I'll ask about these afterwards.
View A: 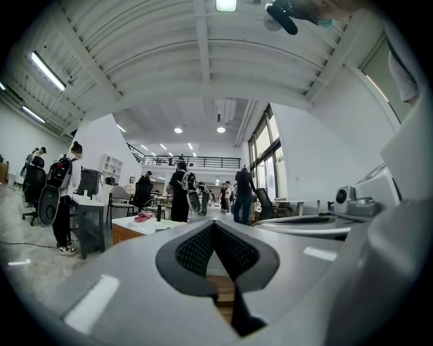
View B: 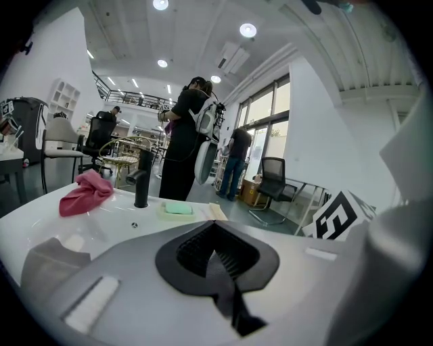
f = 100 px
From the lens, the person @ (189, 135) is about 0.75 meters away.
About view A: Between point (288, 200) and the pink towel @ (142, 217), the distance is 2.82 meters.
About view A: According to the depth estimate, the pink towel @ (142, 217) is 0.91 meters from the camera.
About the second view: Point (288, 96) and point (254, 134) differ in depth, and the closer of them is point (288, 96).
